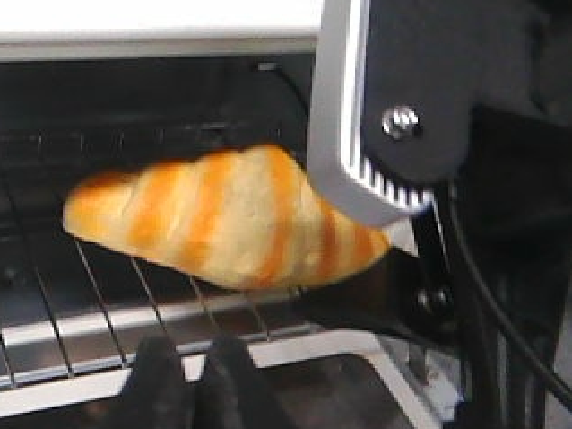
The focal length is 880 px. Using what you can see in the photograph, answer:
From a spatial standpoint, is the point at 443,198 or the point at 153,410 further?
the point at 443,198

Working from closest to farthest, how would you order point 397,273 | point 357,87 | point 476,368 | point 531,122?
point 357,87
point 531,122
point 476,368
point 397,273

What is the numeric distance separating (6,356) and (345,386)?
6.90 inches

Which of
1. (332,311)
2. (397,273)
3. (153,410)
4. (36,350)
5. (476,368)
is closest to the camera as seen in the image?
(153,410)

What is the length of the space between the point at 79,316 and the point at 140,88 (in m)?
0.17

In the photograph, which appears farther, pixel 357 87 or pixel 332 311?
pixel 332 311

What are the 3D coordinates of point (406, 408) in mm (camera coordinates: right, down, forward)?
(57, 93, 446)

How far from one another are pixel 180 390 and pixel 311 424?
36.2 cm

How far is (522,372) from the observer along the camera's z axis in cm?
23.1

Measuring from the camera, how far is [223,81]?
559 mm

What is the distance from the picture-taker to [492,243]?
0.24 meters

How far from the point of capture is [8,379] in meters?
0.38

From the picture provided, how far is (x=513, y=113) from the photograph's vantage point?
207mm

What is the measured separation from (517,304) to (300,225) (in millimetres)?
175

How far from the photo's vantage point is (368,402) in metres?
0.46

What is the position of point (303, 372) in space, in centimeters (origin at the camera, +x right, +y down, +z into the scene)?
(0.9, 8.1, 46.7)

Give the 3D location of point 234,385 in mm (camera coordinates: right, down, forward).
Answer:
(-6, 18, 97)

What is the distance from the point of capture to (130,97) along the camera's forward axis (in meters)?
0.54

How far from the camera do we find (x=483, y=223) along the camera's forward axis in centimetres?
23.5

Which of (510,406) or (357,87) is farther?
(510,406)

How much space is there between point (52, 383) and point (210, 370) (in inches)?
11.88

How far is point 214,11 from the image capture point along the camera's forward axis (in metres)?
0.34
